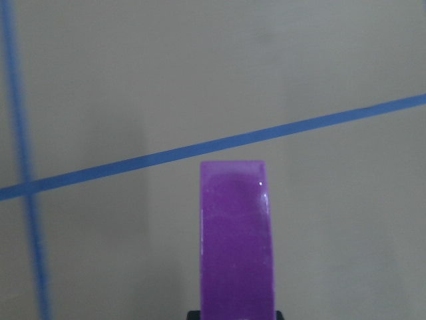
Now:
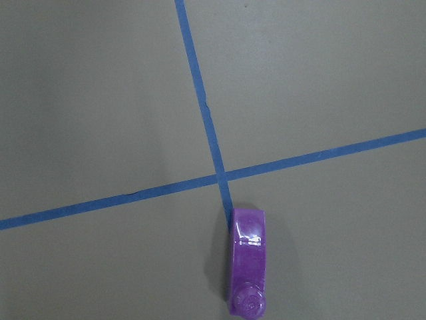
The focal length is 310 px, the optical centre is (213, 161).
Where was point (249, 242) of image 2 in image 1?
out of view
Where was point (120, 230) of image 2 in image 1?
[356, 148]
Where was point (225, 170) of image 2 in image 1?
out of view
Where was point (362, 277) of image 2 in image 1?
out of view
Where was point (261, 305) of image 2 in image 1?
out of view
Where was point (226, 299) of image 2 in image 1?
out of view
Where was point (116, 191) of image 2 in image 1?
[348, 106]
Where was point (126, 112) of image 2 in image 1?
[350, 20]
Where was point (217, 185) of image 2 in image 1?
out of view
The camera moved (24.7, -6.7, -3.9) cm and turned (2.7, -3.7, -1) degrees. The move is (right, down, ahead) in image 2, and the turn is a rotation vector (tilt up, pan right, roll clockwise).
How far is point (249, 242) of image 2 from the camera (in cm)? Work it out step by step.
In image 1: out of view, so can't triangulate
Depth: about 28.9 cm
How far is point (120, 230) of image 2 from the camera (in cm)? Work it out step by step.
In image 1: (356, 148)
Lens distortion: small
With the camera's turn undone = (356, 148) rotated by (-2.7, 3.7, 1) degrees = (381, 165)
Parallax in x = 381 - 120 = 261 px
Pixels from centre = 381 - 213 = 168 px
Depth = (focal length * move right - pixels from centre * move ahead) / parallax = (310 * 24.7 - 168 * (-3.9)) / 261 = (7657 - (-655.2)) / 261 = 8312.2 / 261 = 31.8 cm
